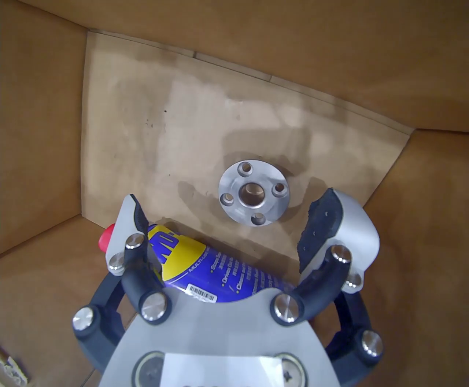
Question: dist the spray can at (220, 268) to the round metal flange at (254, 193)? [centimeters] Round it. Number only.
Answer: 7

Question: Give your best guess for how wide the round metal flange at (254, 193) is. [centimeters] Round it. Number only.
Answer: 6

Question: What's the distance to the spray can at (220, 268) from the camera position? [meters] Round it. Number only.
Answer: 0.15

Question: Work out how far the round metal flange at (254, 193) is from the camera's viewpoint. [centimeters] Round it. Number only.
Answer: 14

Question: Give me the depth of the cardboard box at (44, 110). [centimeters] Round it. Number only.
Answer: 15

